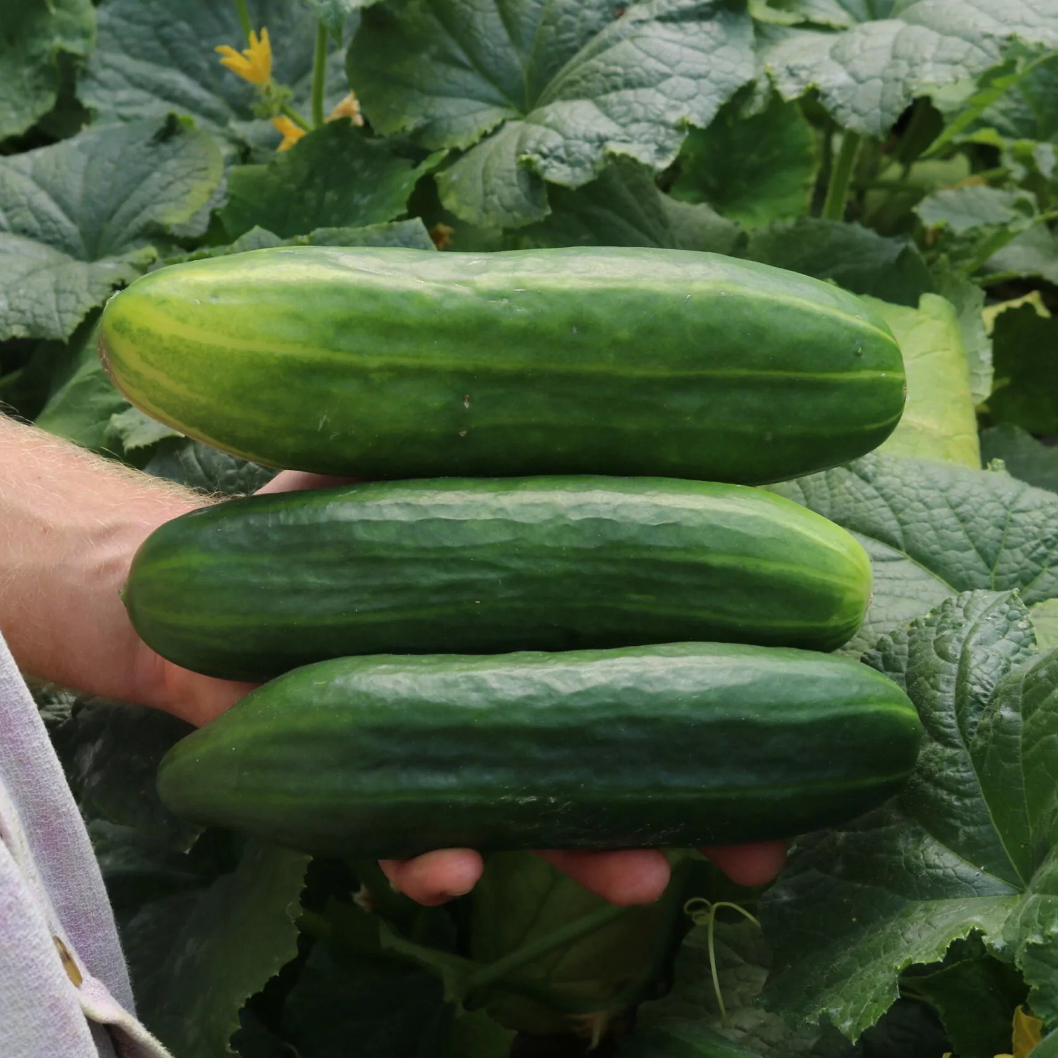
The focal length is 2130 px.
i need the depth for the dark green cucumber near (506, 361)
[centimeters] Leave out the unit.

61

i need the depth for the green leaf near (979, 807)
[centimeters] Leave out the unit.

63

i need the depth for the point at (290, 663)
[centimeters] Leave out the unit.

62

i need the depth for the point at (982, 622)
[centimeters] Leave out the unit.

65

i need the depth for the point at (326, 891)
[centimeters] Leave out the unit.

78

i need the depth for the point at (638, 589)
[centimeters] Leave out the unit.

61

